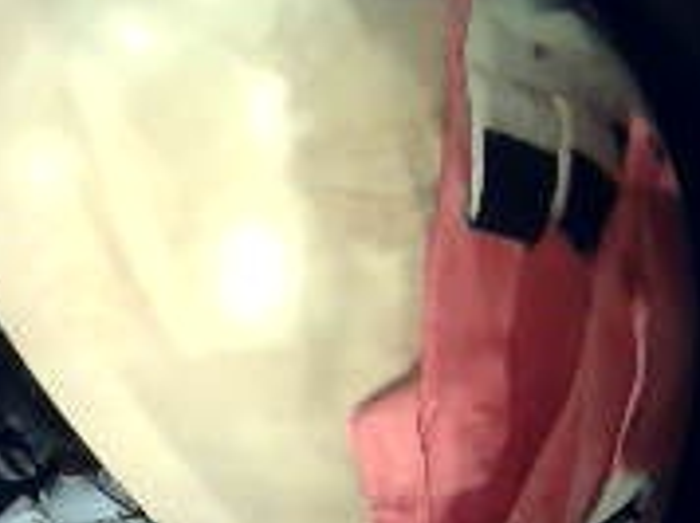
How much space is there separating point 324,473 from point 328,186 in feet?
0.571

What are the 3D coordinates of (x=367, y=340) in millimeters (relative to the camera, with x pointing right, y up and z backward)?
(9, -35, -142)

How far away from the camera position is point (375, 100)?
0.112 meters

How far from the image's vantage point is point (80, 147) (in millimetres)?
99

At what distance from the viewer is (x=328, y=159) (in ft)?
0.384

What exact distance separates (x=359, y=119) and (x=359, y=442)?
14.3cm

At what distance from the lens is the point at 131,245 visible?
11.8 centimetres

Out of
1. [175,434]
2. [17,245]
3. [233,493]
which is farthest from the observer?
[233,493]

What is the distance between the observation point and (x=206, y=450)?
0.168 meters

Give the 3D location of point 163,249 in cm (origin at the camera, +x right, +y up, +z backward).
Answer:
(-8.4, 0.9, -12.0)

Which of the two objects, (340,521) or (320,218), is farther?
(340,521)

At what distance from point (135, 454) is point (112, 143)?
10.03 inches

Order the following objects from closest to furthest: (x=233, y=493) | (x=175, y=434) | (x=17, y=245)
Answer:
(x=17, y=245) → (x=175, y=434) → (x=233, y=493)

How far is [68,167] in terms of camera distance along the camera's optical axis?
10.1cm

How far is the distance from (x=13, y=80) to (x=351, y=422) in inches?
10.46

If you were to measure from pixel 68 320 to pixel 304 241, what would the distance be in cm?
16.3

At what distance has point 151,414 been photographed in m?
0.156

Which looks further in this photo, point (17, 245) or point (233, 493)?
point (233, 493)

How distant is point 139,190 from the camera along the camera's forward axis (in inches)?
4.36

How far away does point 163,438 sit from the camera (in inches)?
6.47

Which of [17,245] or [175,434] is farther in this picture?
[175,434]

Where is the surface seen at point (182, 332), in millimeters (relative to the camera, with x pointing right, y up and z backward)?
(-84, -36, -135)

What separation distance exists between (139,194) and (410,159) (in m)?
0.114
